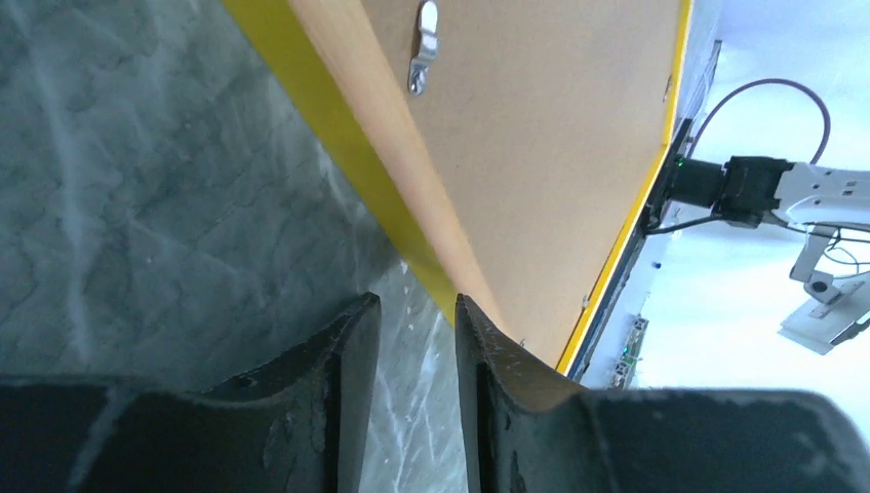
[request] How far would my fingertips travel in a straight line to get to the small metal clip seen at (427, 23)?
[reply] Close to 8.4cm.
